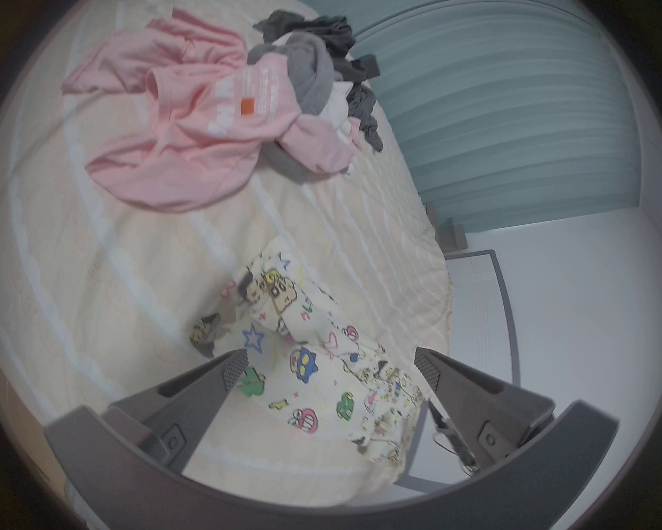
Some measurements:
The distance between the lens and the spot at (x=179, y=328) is 4.5 in.
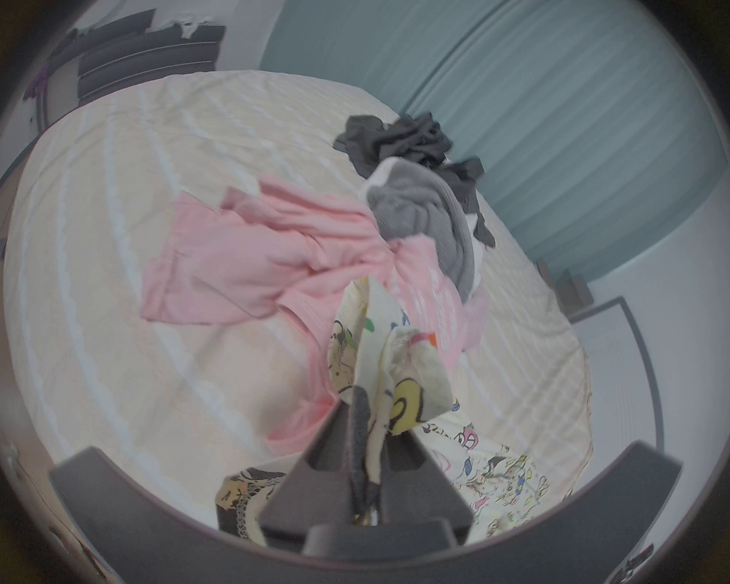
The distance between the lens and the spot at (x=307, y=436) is 4.8 in.
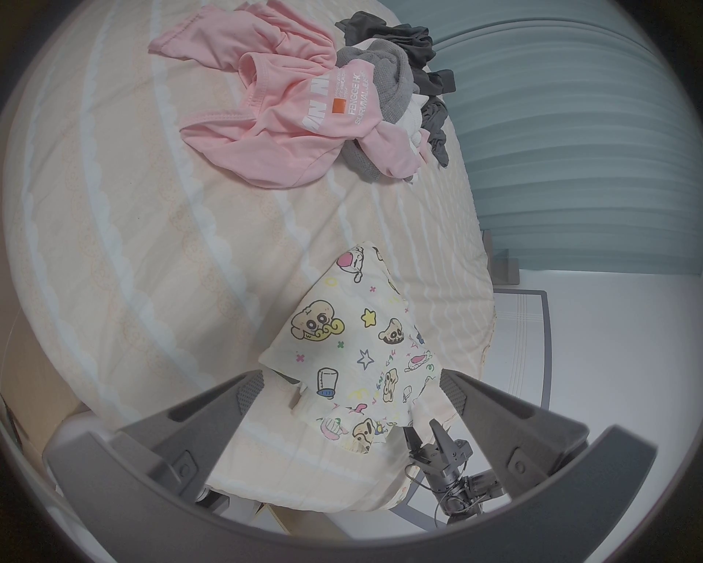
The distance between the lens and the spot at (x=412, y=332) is 10.9 in.
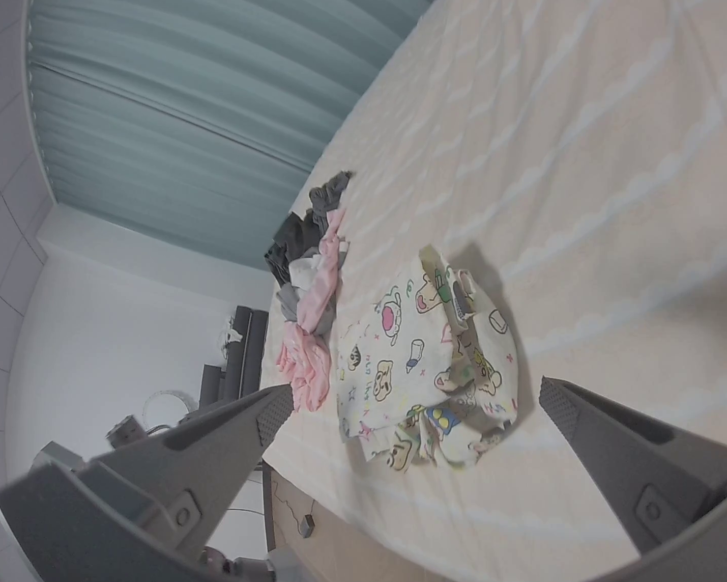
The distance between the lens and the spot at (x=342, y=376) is 16.0 in.
